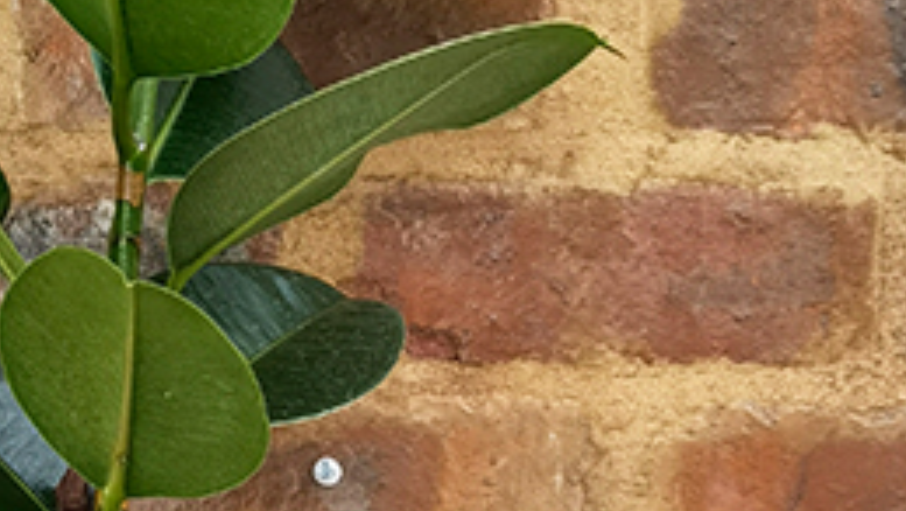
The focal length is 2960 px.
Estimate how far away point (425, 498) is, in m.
1.360
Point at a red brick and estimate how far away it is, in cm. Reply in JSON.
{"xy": [620, 274], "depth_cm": 134.9}
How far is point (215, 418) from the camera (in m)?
0.995
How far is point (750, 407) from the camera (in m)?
1.351
